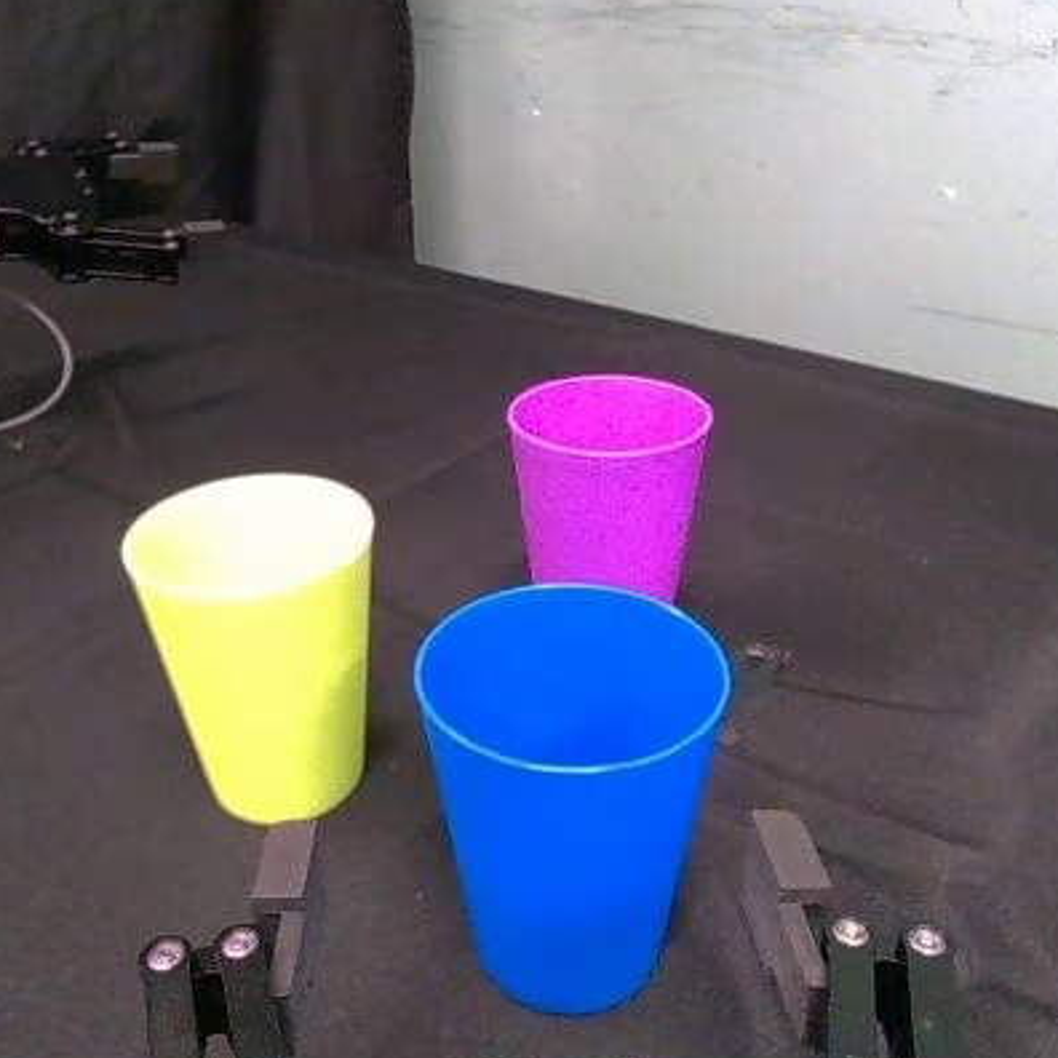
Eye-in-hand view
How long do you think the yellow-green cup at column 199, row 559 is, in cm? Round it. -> 10 centimeters
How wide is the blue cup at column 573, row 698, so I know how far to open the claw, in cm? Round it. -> 5 centimeters
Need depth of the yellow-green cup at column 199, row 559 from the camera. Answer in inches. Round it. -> 11 inches
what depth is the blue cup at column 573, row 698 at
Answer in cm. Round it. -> 26 centimeters
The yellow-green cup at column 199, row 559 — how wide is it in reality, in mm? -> 52 millimeters
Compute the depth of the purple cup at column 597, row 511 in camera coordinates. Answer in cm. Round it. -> 31 centimeters
